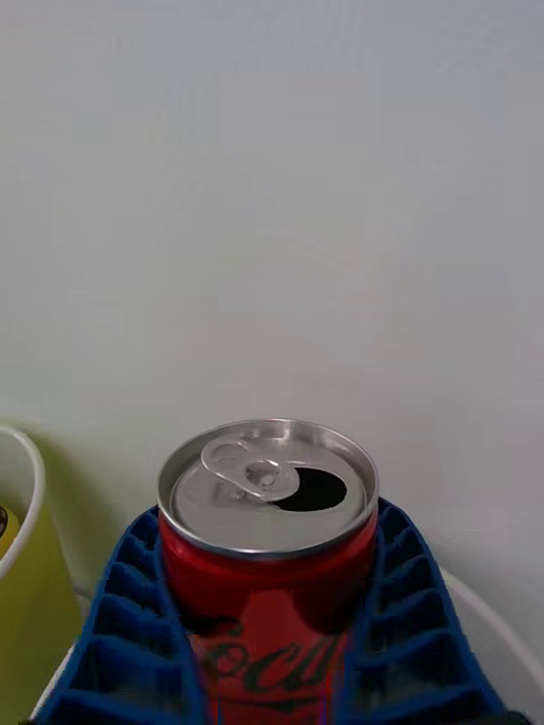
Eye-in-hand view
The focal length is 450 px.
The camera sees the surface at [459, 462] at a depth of 19 centimeters.
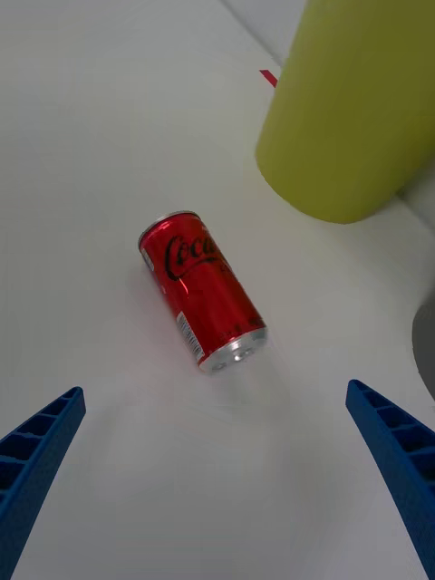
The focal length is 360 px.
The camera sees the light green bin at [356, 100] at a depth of 27 centimeters.
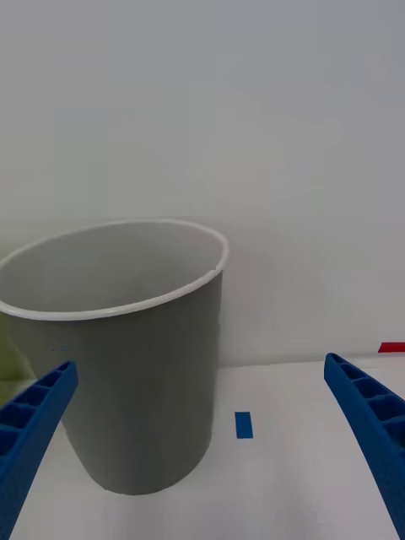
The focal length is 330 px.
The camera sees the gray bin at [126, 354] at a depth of 23 centimeters.
